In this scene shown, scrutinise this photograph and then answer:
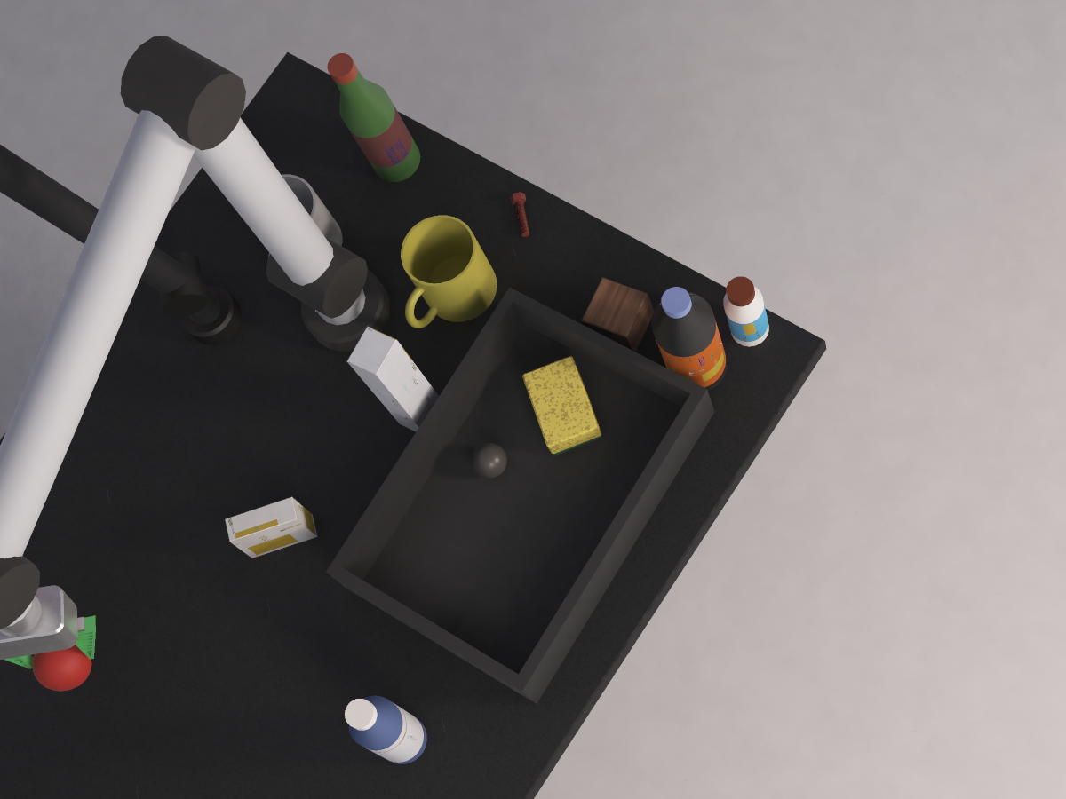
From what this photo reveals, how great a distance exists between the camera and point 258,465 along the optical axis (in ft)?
6.911

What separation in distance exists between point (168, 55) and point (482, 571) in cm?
68.2

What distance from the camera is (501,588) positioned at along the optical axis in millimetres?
1993

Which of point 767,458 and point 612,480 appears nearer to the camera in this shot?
point 612,480

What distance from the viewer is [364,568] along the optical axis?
6.619ft

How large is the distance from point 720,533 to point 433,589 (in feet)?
2.615

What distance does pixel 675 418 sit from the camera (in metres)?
1.941

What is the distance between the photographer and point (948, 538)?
262.9 cm

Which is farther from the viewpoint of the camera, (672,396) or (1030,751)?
(1030,751)

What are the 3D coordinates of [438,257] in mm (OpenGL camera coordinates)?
(-112, 168, -2130)

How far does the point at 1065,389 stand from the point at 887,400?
0.259 m

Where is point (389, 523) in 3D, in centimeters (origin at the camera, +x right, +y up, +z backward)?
(-16.1, -13.9, -201.9)

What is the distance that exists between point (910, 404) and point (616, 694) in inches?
24.46

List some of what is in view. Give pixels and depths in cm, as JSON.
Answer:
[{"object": "block", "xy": [619, 313], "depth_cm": 201.5}, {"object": "bolt", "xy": [519, 203], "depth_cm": 213.9}]

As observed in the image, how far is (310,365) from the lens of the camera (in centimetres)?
213.7

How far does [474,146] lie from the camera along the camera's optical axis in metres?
3.010

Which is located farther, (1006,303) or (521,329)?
(1006,303)

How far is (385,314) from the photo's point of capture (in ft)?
6.964
